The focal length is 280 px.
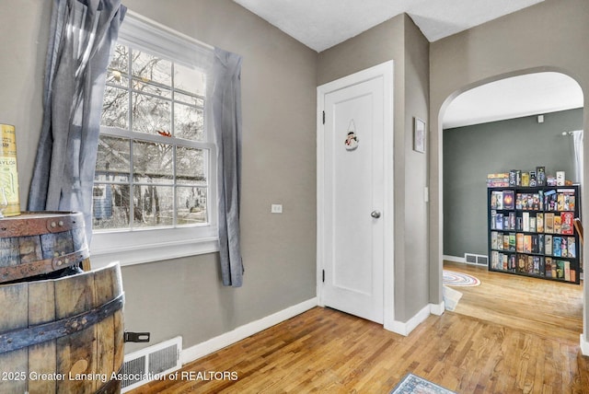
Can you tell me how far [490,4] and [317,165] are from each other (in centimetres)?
182

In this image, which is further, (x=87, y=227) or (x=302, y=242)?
(x=302, y=242)

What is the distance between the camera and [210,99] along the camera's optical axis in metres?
1.99

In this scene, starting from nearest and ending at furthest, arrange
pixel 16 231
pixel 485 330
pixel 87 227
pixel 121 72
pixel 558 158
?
pixel 16 231 < pixel 87 227 < pixel 121 72 < pixel 485 330 < pixel 558 158

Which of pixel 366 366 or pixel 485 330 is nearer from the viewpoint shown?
pixel 366 366

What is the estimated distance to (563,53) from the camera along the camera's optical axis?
202cm

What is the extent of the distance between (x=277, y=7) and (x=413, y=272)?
2.40 meters

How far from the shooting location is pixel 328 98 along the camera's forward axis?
2752mm

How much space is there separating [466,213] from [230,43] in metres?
4.73

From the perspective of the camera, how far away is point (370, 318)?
2.44m

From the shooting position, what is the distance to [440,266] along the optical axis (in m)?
2.67

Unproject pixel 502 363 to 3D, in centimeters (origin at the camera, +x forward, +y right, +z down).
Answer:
(183, 135, 108)

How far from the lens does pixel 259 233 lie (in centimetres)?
226

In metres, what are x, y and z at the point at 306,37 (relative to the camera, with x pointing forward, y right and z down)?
(2.58, 0.11, -1.46)

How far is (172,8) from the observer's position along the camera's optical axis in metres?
1.77

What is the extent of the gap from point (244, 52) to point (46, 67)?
1263mm

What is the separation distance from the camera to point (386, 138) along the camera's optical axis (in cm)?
235

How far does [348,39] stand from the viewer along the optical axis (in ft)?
8.50

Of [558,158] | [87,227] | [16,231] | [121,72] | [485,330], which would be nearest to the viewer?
[16,231]

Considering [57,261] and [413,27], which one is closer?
[57,261]

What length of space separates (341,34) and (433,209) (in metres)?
1.82

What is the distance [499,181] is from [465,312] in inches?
108

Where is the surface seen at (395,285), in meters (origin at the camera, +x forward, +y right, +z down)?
(2.27, 0.81, 0.71)
